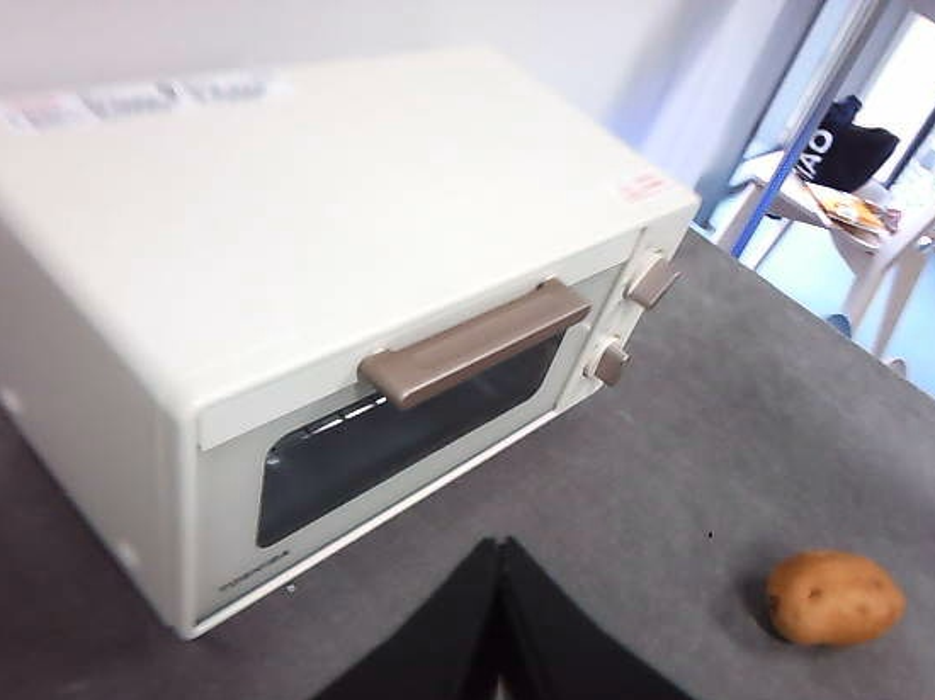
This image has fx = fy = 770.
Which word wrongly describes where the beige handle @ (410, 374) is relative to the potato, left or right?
Right
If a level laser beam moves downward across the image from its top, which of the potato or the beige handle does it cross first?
The beige handle
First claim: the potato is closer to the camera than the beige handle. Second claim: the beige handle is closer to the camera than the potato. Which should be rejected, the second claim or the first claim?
The first claim
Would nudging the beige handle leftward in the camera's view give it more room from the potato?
Yes
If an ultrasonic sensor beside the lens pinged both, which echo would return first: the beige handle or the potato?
The beige handle
